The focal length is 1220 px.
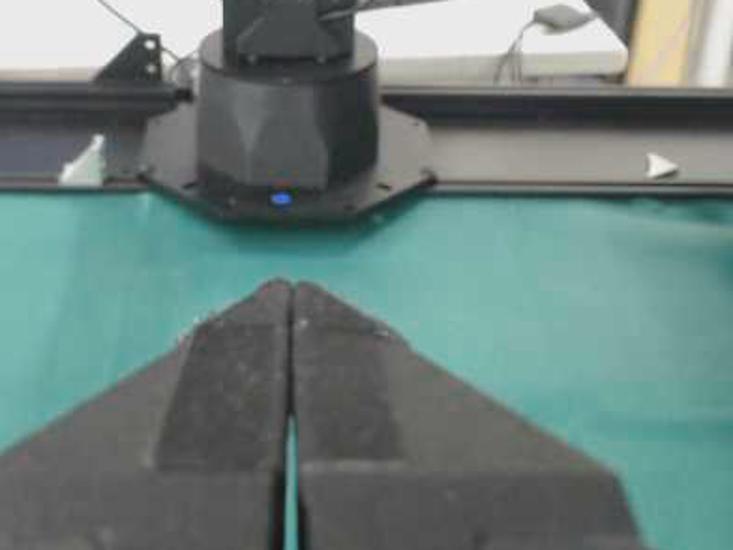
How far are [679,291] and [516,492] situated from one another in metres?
0.671

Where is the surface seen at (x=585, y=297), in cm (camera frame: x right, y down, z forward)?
(12.9, 1.3, 72.9)

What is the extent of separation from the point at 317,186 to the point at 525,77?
443 mm

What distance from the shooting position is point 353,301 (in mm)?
714

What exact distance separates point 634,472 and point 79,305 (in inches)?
12.62

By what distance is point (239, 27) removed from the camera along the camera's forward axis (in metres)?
0.756

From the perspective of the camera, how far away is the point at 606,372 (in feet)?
2.174

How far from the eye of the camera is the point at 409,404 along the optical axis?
11.0 cm

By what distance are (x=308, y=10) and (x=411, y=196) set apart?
145mm

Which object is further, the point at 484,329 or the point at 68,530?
the point at 484,329

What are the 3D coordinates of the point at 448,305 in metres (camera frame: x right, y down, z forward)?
(0.048, 0.018, 0.716)

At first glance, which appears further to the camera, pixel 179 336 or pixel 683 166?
pixel 683 166

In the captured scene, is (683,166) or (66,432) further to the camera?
(683,166)

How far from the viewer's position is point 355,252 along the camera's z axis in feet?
2.507

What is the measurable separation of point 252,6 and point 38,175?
0.650 feet

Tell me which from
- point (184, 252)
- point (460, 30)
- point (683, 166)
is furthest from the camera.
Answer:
point (460, 30)

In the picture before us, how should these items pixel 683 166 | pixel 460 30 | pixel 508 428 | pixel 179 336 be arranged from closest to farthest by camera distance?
1. pixel 508 428
2. pixel 179 336
3. pixel 683 166
4. pixel 460 30

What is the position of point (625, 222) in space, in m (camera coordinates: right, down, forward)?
(0.169, -0.034, 0.812)

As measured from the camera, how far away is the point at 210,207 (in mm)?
769

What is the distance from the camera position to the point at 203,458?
0.096 m

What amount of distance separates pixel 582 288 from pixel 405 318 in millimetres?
114

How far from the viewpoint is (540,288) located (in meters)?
0.735

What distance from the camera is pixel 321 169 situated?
78.6 centimetres
